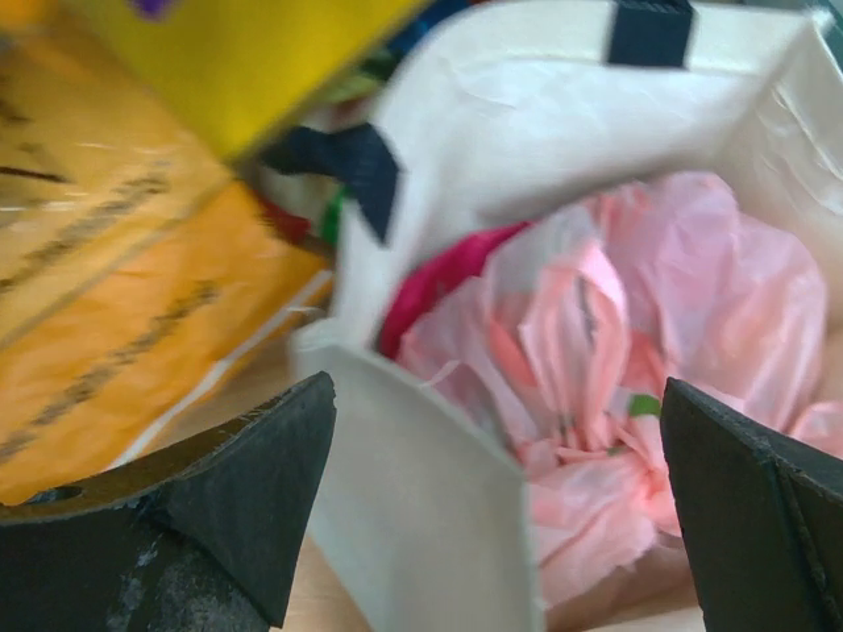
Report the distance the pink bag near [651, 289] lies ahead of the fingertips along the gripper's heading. It's 0.112 m.
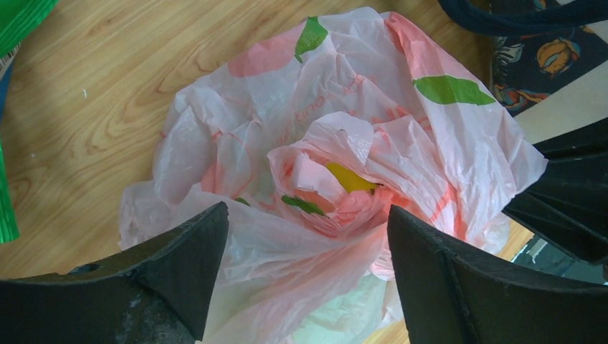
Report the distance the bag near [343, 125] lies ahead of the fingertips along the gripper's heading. It's 0.031 m.
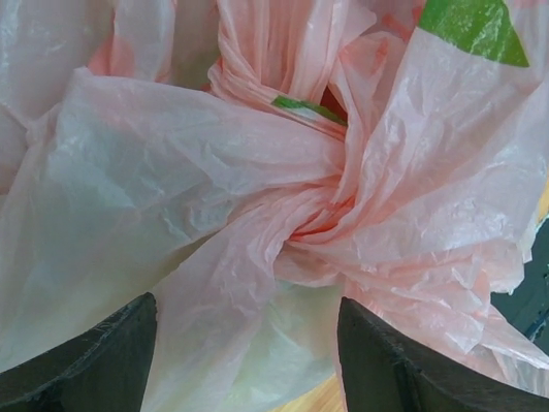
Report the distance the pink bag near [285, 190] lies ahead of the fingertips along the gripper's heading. It's 0.016 m.
